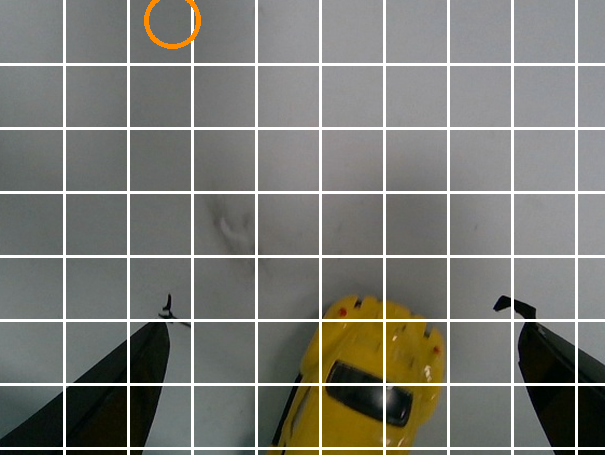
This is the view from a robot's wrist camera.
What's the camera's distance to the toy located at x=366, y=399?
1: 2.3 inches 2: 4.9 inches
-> 2
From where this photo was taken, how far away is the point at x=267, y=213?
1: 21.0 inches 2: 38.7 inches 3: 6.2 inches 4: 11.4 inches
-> 3
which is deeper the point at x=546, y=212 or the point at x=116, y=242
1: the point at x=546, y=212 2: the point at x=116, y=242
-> 2
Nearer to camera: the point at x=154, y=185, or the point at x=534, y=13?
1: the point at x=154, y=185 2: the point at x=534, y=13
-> 2
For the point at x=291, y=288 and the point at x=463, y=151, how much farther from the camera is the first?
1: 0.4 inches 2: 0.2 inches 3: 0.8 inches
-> 3
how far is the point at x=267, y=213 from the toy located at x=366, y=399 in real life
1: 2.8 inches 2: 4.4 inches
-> 1
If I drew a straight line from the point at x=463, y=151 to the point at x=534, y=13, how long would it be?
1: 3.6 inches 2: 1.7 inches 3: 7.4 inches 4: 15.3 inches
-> 2
